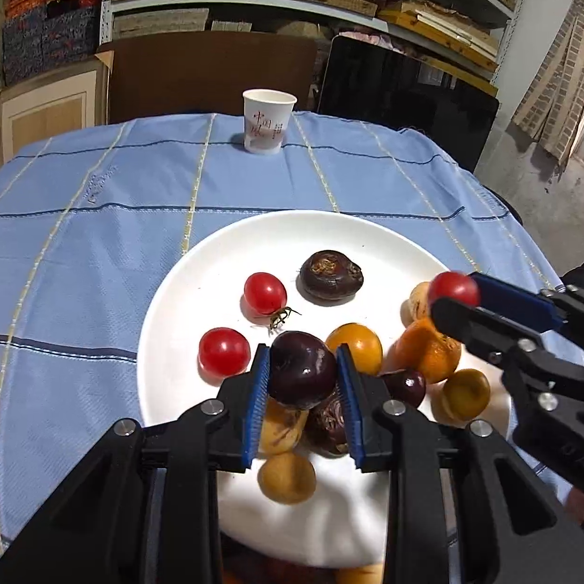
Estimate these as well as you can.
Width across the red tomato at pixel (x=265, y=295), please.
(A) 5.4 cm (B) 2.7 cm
(B) 2.7 cm
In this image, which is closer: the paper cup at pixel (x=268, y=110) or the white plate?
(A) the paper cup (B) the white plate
(B) the white plate
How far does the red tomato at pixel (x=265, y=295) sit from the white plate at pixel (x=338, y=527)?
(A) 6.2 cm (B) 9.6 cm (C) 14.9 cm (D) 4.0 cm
(C) 14.9 cm
